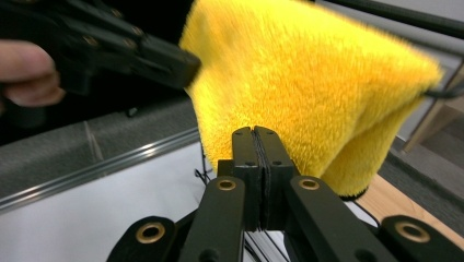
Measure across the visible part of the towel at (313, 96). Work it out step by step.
Real size ≈ 12.5 cm
Opposite edges: (199, 72), (408, 116)
Size in pixels = √((408 − 199)² + (116 − 72)²) = 214 px
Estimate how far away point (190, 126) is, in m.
1.476
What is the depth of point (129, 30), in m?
0.167
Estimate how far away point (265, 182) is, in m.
0.082
